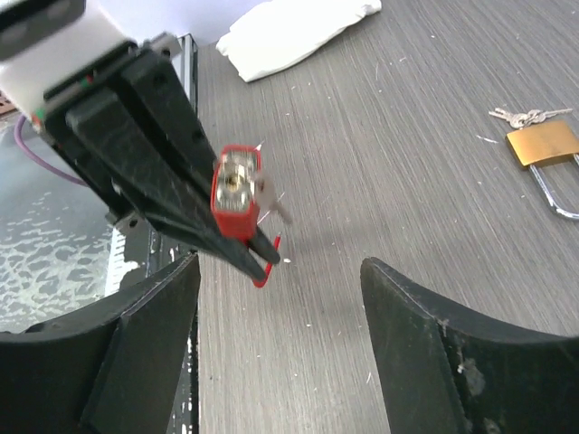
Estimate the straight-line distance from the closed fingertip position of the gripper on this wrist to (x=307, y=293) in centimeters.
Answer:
24.4

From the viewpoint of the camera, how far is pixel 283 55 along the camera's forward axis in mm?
573

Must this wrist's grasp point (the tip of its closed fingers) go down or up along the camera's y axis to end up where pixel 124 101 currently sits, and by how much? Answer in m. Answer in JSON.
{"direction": "up", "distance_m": 0.074}

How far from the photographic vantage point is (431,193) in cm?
39.6

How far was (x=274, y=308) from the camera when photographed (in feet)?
1.273

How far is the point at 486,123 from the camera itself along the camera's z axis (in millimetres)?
417

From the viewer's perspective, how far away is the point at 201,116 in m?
0.597

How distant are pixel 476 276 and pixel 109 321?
0.345m

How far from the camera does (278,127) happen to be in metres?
0.525

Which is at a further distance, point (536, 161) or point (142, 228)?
point (142, 228)

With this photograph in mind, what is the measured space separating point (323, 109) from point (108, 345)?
1.594ft

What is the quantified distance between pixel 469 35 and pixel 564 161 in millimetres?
240

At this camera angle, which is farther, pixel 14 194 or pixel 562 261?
pixel 14 194

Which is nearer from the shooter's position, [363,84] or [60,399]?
[60,399]

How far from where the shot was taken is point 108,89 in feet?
0.504

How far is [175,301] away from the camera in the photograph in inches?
4.63

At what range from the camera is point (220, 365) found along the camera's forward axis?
376 mm

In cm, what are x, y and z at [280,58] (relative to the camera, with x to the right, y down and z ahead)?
(-0.6, -26.4, 57.3)

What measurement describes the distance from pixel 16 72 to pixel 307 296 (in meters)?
0.309

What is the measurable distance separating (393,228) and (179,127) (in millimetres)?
281

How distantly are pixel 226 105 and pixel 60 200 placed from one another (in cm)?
32.7

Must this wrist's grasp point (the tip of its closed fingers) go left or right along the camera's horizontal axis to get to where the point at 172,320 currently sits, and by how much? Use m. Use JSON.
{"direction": "left", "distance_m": 0.034}

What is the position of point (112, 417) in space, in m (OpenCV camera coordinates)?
(-0.038, 0.043, 0.077)

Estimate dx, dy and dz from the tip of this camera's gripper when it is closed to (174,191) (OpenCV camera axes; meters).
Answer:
(-0.053, -0.033, 0.027)

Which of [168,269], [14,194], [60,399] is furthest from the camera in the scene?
[14,194]

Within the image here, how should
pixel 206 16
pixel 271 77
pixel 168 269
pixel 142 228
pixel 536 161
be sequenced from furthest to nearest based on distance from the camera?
pixel 206 16
pixel 271 77
pixel 142 228
pixel 536 161
pixel 168 269

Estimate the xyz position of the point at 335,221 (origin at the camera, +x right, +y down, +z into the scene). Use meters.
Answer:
(0.059, 0.001, 0.417)
